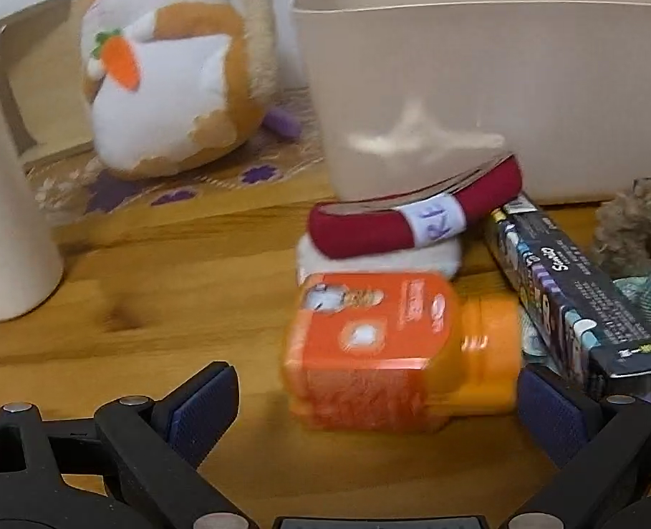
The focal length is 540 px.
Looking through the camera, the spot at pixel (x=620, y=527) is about 55 mm away.
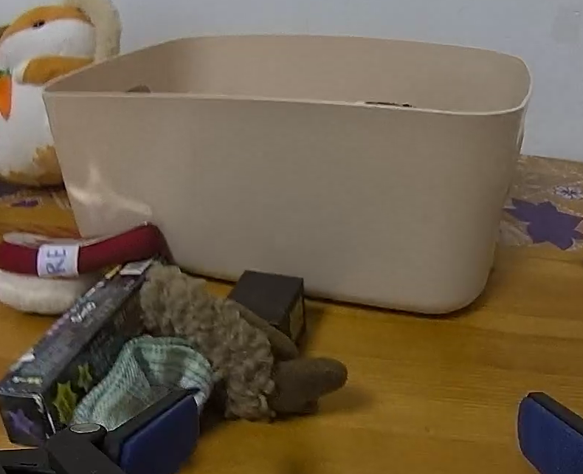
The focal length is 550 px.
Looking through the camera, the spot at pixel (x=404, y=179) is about 243 mm away.
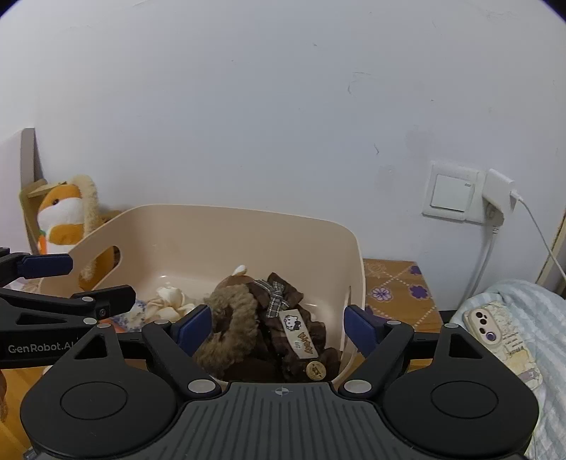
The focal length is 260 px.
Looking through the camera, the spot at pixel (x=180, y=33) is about 266 mm away.
